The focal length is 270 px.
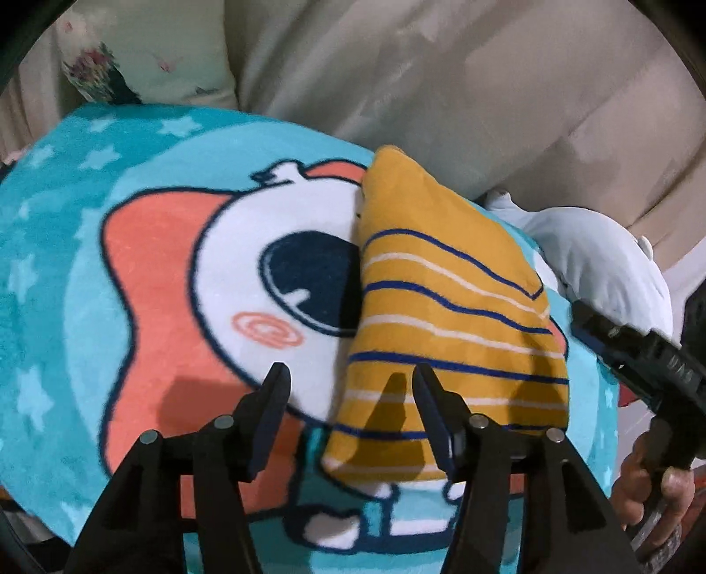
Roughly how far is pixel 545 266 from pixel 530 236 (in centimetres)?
5.8

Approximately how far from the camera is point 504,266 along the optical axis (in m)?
0.211

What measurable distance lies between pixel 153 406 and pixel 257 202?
182mm

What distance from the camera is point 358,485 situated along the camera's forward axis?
147mm

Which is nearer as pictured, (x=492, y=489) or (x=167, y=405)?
(x=492, y=489)

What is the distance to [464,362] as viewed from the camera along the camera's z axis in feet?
0.497

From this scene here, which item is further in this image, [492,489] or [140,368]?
[140,368]

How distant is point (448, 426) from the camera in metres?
0.074

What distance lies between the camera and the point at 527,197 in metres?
0.363

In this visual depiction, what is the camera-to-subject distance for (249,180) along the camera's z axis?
227 mm

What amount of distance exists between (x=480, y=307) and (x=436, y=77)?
0.273 meters

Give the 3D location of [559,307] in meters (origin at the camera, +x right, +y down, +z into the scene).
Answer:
(0.309, 0.016, 0.316)

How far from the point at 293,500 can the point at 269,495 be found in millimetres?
15

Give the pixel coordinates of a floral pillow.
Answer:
[101, 75]

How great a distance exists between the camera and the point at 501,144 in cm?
28.4

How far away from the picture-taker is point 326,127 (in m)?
0.326

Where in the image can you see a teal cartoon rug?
(65, 274)

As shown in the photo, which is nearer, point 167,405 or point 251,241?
point 167,405

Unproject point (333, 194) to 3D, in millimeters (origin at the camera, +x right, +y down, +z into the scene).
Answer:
(-18, -99, 250)
